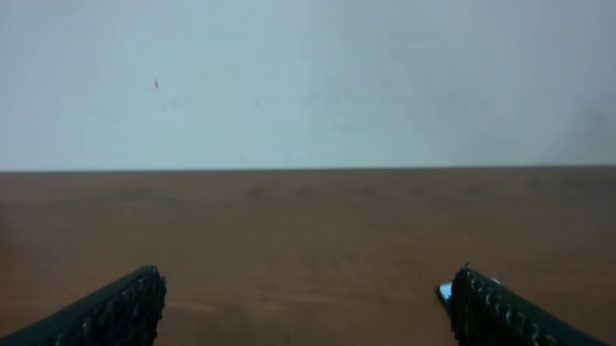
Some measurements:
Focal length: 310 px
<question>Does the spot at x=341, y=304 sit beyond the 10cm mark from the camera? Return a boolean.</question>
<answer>true</answer>
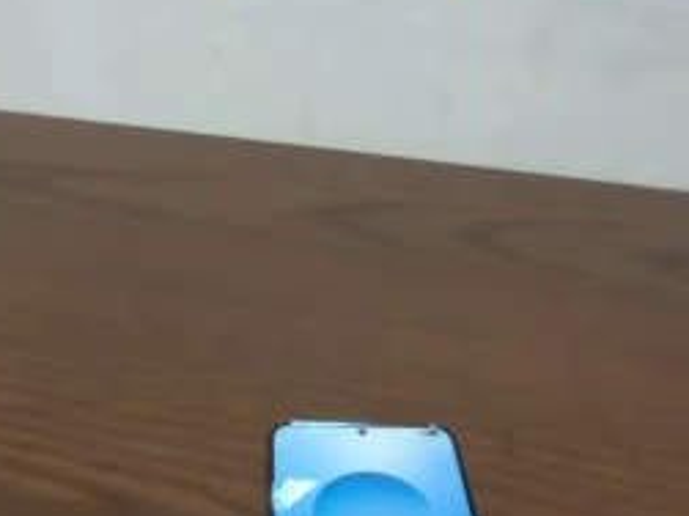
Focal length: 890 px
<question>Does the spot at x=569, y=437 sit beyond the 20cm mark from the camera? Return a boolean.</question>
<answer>true</answer>
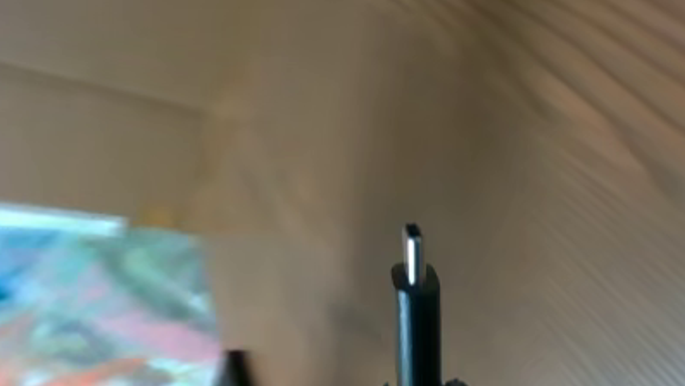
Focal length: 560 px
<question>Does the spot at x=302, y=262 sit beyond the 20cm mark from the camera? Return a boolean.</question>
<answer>true</answer>
